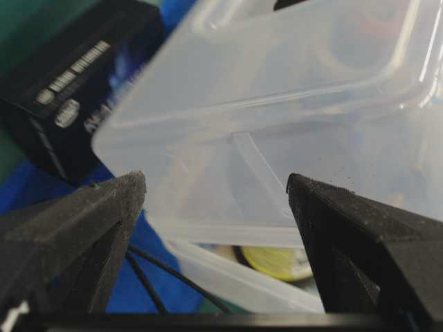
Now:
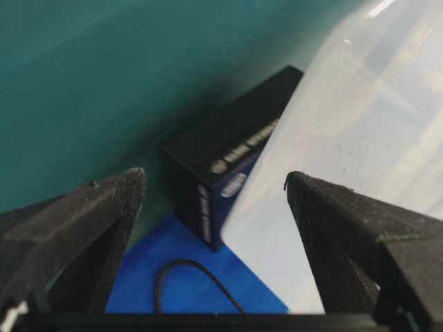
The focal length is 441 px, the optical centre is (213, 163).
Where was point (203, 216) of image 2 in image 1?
[49, 151]
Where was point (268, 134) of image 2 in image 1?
[93, 58]
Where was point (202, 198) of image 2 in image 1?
[39, 132]
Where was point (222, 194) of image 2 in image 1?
[57, 123]
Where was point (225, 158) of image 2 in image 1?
[50, 86]
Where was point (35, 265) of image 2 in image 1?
on the gripper
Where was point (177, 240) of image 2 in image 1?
[41, 186]
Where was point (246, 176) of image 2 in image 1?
[81, 104]
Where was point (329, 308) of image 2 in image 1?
on the gripper
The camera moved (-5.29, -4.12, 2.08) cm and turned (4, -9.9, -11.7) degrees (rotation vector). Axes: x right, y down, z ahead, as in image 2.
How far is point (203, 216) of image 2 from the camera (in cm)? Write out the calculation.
In image 1: (49, 151)
Lens distortion: small
Corrected for the turn = (49, 151) rotated by (-4, 9.9, 11.7) degrees = (133, 158)
Disparity in x = 133 − 203 = -70 px
Pixels from centre = 133 − 213 = -80 px
Depth = (focal length × move right − pixels from centre × move ahead) / disparity = (441 × (-5.29) − (-80) × 2.08) / (-70) = (-2332.89 − (-166.4)) / (-70) = -2166.49 / (-70) = 30.9 cm
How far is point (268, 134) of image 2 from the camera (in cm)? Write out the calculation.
In image 1: (93, 58)
Lens distortion: small
Corrected for the turn = (93, 58) rotated by (-4, 9.9, 11.7) degrees = (192, 79)
Disparity in x = 192 − 268 = -76 px
Pixels from centre = 192 − 213 = -21 px
Depth = (focal length × move right − pixels from centre × move ahead) / disparity = (441 × (-5.29) − (-21) × 2.08) / (-76) = (-2332.89 − (-43.68)) / (-76) = -2289.21 / (-76) = 30.1 cm
